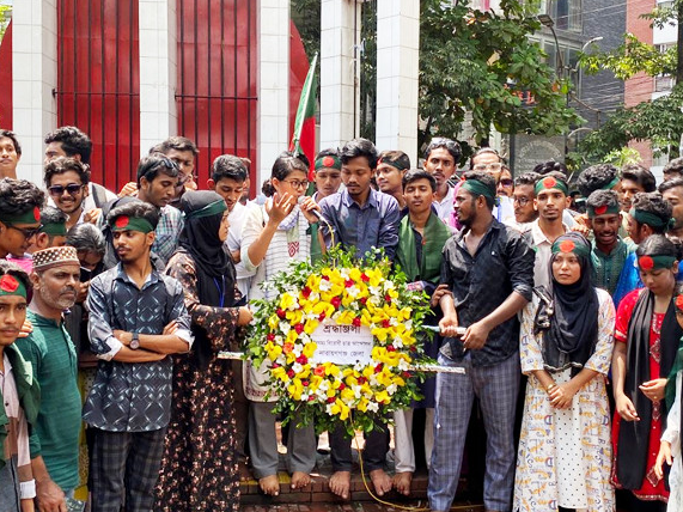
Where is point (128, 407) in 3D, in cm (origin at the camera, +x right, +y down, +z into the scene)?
(-110, 78, 447)

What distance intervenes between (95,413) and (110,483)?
388 millimetres

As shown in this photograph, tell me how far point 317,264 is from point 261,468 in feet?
4.54

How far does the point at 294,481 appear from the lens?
5578 mm

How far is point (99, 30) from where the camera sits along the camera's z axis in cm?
998

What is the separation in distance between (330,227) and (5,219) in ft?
7.23

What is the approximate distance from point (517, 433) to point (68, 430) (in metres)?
2.79

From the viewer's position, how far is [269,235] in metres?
5.29

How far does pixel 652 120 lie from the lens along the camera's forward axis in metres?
13.3

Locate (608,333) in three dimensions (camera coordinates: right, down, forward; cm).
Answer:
(156, 45, 508)

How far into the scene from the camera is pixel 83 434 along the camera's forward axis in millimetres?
4660

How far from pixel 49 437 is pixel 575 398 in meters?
2.97

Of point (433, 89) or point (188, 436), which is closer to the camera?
point (188, 436)

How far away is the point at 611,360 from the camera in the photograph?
16.8 feet

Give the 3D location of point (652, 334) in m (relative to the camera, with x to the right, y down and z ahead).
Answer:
(1.74, 0.44, 4.86)

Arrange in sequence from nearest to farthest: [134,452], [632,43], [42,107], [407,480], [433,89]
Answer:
[134,452] → [407,480] → [42,107] → [433,89] → [632,43]

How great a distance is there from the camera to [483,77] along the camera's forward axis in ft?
39.0

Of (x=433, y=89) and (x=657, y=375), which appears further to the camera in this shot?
(x=433, y=89)

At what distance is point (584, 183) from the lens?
6.33 m

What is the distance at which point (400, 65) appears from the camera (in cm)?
856

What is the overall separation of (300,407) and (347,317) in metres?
0.63

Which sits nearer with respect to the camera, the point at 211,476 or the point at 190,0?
the point at 211,476

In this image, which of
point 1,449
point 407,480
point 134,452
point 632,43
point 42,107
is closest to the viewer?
point 1,449
